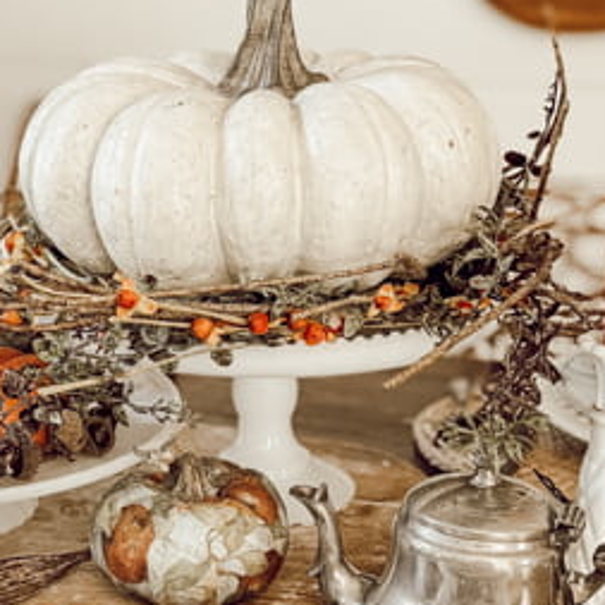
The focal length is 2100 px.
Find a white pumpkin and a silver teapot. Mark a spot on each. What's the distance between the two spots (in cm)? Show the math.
White pumpkin: pixel (259, 161), depth ≈ 94.5 cm
Silver teapot: pixel (493, 587), depth ≈ 77.2 cm
Difference in the image plane ≈ 18.8 cm
Depth difference = 94.5 - 77.2 = 17.3 cm
Total distance = √(difference in the image plane² + depth difference²) = √(18.8² + 17.3²) = 25.5 cm
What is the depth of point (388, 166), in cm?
96.4
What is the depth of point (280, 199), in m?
0.951
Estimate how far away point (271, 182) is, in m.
0.947
